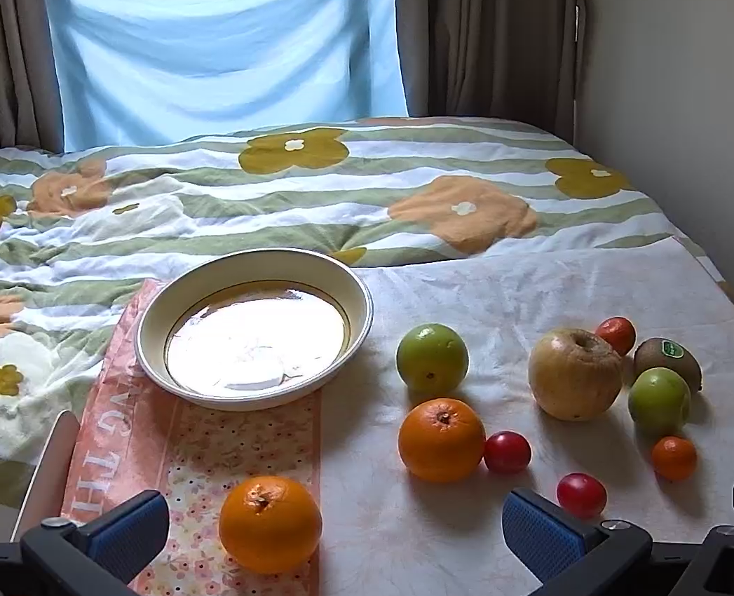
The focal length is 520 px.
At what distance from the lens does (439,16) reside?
144.3 cm

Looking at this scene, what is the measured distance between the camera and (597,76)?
1.380 metres

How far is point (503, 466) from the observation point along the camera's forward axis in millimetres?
327

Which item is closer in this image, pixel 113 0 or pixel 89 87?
pixel 113 0

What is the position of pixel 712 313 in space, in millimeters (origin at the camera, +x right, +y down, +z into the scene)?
(374, 2, 477)

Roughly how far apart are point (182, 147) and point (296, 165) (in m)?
0.322

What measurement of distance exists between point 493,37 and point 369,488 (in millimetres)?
1537

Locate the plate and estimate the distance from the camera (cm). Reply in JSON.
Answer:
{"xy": [153, 337], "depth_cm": 42.6}

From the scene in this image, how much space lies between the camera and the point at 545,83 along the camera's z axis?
154.3cm

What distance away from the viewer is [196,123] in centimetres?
160.9

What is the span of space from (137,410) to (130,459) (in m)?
0.051

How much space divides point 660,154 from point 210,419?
128.9 cm

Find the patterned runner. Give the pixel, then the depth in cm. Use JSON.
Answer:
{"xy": [233, 442], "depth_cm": 36.2}

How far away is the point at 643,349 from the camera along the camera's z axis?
1.314ft

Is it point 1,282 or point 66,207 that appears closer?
point 1,282

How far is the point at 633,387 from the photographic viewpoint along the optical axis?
1.195 ft

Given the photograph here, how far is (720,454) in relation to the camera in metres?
0.340

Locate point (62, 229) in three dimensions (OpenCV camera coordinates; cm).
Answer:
(-68.8, -17.9, 104.6)
